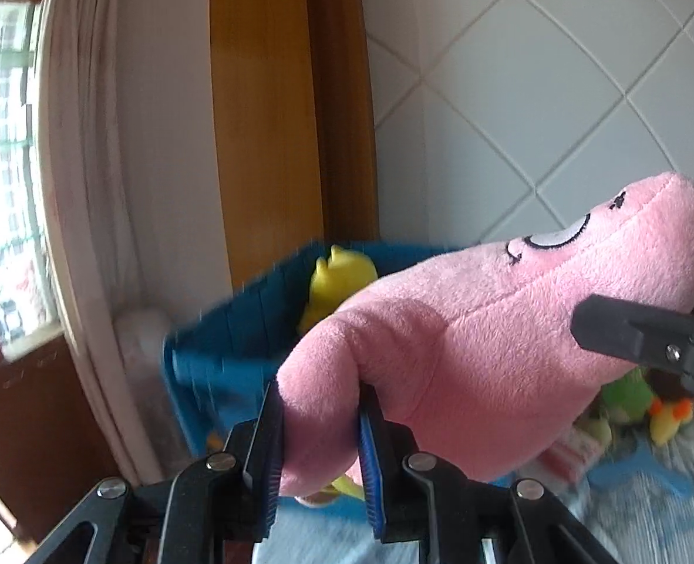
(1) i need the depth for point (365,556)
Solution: around 39.4 centimetres
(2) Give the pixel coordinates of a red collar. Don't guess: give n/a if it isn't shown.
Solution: n/a
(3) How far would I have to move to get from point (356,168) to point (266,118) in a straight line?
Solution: around 26.1 centimetres
